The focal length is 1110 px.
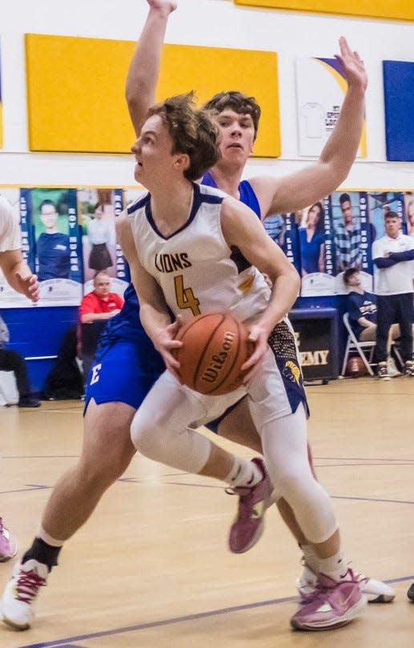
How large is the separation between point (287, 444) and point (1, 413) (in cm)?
778

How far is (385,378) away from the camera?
12.9 metres

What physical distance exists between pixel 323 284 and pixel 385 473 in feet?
25.3

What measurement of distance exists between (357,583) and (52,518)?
92 centimetres

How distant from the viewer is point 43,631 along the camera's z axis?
316cm

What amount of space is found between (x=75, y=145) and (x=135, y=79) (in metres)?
8.66

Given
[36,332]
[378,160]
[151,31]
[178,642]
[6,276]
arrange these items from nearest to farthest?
[178,642], [151,31], [6,276], [36,332], [378,160]

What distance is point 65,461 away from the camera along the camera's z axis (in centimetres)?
695

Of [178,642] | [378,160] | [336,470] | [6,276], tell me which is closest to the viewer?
[178,642]

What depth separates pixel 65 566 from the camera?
4062mm

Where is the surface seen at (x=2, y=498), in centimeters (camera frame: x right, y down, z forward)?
(-104, 89, 563)

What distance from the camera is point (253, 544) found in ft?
11.3

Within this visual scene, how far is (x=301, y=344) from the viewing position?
1259 cm

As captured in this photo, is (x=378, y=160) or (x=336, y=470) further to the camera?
(x=378, y=160)

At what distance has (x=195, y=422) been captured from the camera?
11.0 feet

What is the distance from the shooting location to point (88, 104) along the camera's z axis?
40.1 feet

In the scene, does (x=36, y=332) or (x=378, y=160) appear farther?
(x=378, y=160)

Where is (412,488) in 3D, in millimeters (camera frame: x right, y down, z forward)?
(1005, 804, 5414)

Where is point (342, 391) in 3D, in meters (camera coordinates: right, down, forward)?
(1.41, 0.71, 11.59)

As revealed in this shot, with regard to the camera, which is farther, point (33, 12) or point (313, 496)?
point (33, 12)

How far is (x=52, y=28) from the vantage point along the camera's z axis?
1210 cm

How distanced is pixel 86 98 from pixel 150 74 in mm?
8762

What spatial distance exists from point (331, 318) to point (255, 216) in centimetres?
963
